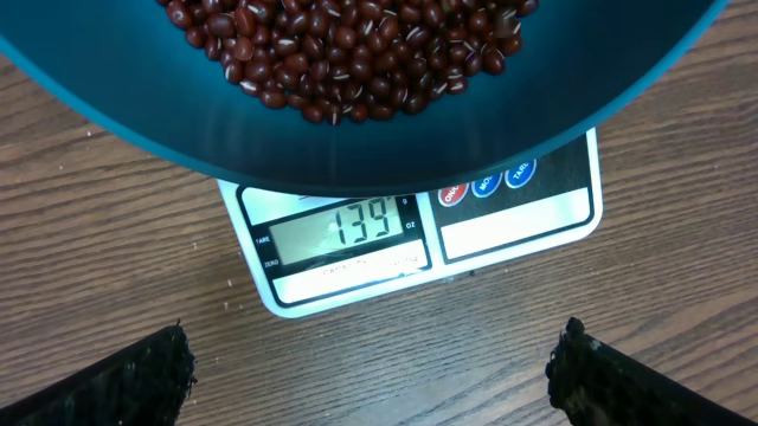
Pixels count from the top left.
how far r the fingers from the scale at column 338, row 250
[metres]
Approximately 0.070 meters.
What's the left-right and up-down distance between where the gripper is pointing and the blue scoop in metres?
Left 0.061 meters, up 0.068 meters.
